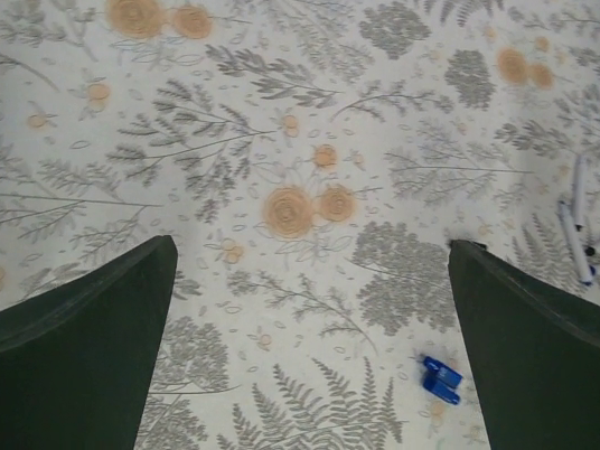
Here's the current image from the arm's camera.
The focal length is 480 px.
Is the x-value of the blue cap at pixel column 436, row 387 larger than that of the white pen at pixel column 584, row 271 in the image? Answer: no
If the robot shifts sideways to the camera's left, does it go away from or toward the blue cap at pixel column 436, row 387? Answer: away from
